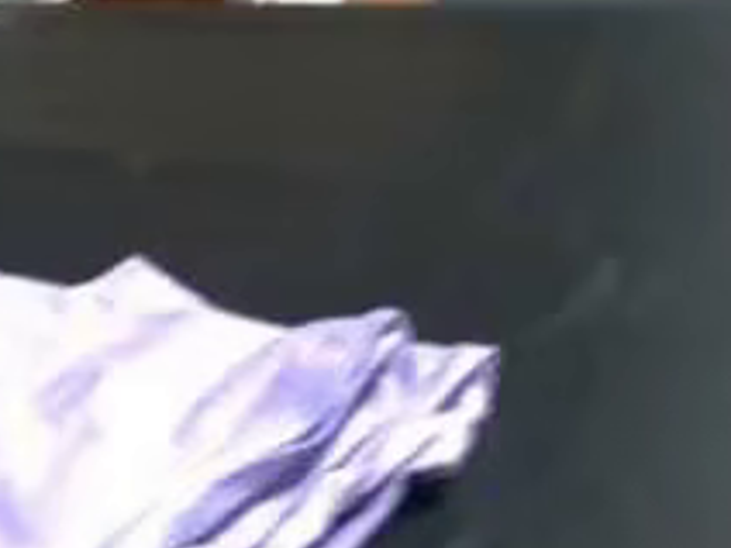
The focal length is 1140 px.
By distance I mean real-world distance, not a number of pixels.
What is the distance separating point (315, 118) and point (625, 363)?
229 millimetres

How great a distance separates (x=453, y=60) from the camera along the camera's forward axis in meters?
0.573

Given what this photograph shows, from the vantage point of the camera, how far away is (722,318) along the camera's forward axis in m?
0.368

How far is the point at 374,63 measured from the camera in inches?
22.93

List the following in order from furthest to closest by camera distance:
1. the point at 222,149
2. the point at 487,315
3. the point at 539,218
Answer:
the point at 222,149, the point at 539,218, the point at 487,315

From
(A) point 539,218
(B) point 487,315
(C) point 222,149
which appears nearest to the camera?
(B) point 487,315

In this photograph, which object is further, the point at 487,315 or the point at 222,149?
the point at 222,149

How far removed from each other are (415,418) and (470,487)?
0.091 ft

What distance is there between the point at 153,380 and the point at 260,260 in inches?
5.06

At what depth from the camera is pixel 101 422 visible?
0.953 ft

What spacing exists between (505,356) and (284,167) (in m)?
0.169

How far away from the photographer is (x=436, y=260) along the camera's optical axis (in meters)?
0.417

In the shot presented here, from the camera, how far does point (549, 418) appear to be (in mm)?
334

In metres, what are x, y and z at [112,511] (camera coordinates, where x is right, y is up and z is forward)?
(-0.060, -0.057, 0.262)

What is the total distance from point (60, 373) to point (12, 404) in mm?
18

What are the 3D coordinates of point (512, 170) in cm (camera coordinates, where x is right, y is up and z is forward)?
(5.5, 4.0, 46.7)

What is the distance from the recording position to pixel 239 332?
336 millimetres

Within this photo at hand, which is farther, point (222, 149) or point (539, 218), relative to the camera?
point (222, 149)

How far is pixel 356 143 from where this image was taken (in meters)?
0.507

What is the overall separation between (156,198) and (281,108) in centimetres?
9.5

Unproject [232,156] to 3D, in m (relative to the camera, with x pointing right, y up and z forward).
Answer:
(-0.061, 0.052, 0.512)

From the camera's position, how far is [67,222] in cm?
47.5
